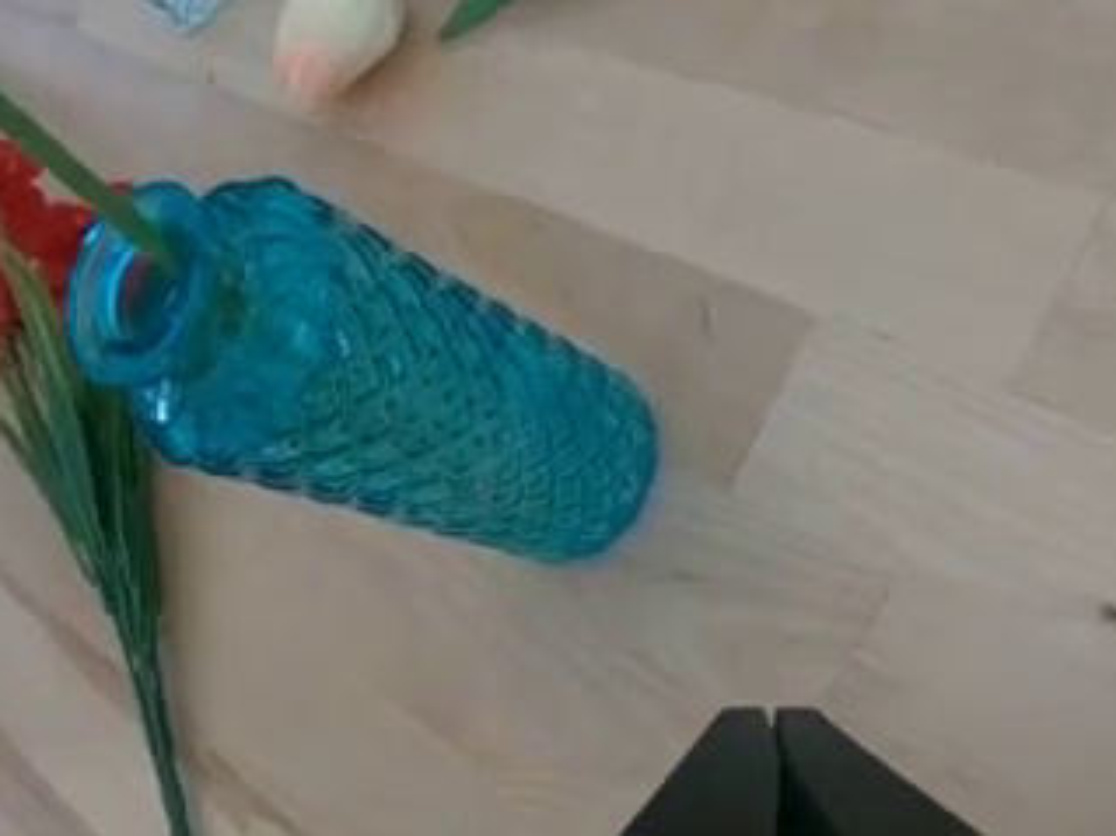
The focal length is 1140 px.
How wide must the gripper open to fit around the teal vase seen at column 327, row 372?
approx. 1.9 inches
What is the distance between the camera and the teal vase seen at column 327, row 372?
approx. 7.6 inches
